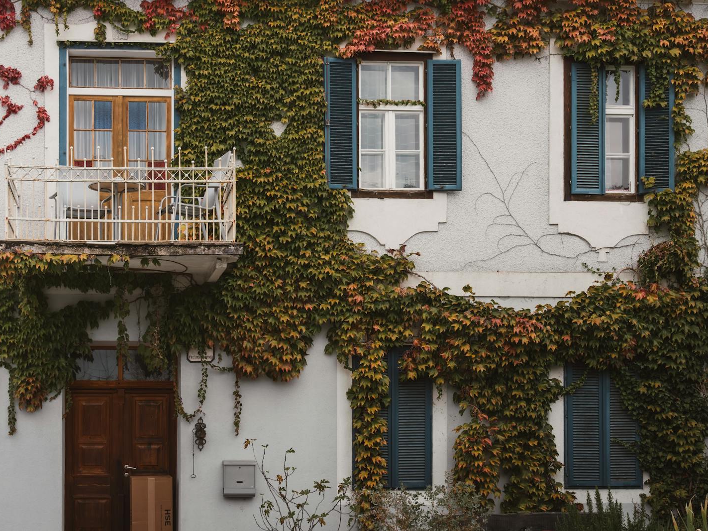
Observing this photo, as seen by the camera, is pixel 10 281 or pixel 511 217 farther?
pixel 511 217

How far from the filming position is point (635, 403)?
10.5 m

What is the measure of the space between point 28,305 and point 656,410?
7110 mm

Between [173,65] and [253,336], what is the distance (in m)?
3.25

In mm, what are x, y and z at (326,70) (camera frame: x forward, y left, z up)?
(10402, 322, 2246)

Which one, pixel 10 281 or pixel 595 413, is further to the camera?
pixel 595 413

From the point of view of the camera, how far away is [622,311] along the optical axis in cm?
1040

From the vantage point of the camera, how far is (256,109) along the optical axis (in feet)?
33.6

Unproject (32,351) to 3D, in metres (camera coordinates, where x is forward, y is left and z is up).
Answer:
(9.73, 3.49, -0.94)

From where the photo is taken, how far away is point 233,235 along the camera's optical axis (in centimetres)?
931

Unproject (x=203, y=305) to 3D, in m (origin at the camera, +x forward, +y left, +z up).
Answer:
(10.01, 1.67, -0.45)

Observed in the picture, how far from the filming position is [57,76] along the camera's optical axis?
10.1m

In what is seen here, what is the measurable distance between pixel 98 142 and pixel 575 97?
5.62 meters

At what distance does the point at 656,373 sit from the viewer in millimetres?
10506

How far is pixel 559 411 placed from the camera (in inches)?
416

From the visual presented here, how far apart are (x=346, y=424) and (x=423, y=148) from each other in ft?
11.0

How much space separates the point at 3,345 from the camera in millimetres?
9742

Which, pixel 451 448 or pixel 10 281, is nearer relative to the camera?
pixel 10 281

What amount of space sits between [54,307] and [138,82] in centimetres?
276

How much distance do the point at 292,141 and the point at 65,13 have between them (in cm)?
292

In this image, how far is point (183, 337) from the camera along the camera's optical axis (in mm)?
9981
